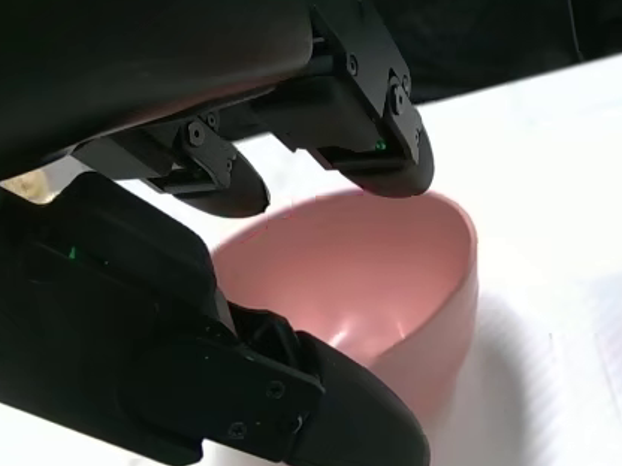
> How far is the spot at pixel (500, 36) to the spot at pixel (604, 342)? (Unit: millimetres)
Looks like 605 millimetres.
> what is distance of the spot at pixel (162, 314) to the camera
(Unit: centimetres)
Around 9.2 centimetres.
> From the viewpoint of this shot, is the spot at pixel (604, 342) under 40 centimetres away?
Yep.
